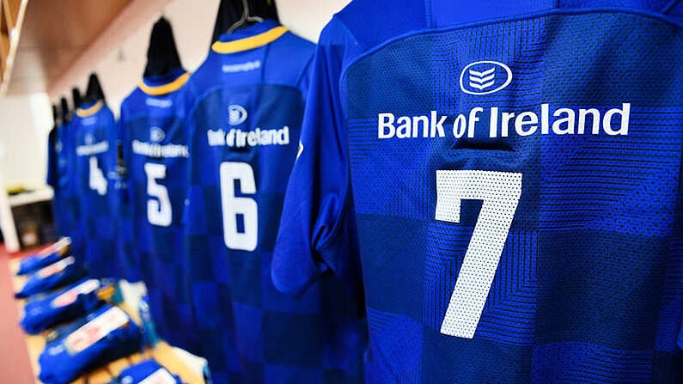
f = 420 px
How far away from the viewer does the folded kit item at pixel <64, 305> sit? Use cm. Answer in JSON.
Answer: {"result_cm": 108.6}
